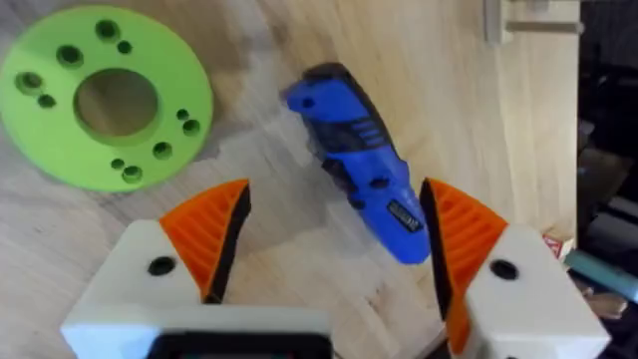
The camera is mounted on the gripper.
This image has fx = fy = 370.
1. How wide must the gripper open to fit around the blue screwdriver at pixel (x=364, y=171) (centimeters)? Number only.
4.6
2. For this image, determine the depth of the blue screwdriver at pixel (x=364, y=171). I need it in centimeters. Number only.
25.3
